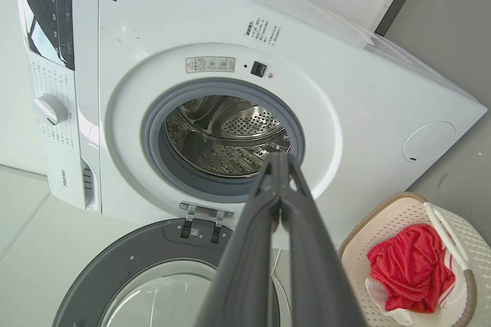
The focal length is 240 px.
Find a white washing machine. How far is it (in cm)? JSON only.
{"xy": [198, 73], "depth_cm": 42.1}
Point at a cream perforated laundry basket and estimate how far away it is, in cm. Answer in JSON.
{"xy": [407, 210], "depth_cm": 51.0}
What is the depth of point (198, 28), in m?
0.36
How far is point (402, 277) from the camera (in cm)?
48.9
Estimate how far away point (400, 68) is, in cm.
41.2
